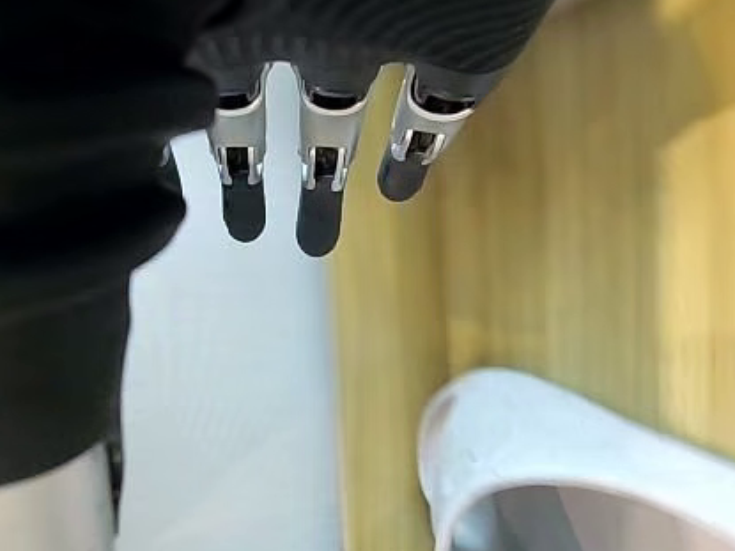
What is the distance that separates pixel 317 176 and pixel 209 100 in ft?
0.29

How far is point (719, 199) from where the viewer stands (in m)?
0.18

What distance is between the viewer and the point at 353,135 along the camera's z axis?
0.13 metres

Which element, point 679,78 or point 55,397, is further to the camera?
point 679,78

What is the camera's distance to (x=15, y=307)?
42mm

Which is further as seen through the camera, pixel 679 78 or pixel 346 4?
pixel 679 78

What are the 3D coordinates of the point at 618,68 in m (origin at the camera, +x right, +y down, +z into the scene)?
(0.086, -0.073, 0.202)

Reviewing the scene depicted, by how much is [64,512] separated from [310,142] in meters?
0.10

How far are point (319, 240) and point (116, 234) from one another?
0.370 feet

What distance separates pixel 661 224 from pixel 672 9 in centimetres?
6.7

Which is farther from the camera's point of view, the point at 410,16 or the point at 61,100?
the point at 410,16

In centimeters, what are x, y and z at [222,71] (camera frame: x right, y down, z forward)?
(-2.2, -3.1, 7.7)

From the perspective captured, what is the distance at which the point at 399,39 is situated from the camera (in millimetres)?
72

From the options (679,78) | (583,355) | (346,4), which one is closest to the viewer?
(346,4)

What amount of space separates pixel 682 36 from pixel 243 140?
0.14m

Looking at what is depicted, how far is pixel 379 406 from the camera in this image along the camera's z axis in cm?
34.2

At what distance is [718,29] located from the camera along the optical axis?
0.550 ft

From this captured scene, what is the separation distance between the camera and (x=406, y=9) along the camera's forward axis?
66 millimetres

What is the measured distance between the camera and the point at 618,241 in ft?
0.70

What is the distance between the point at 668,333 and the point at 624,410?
0.04 meters

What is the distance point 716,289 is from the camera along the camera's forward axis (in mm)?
182

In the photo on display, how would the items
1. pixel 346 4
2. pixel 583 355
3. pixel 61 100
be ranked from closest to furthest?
pixel 61 100 < pixel 346 4 < pixel 583 355

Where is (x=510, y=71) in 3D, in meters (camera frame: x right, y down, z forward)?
(0.063, -0.092, 0.253)
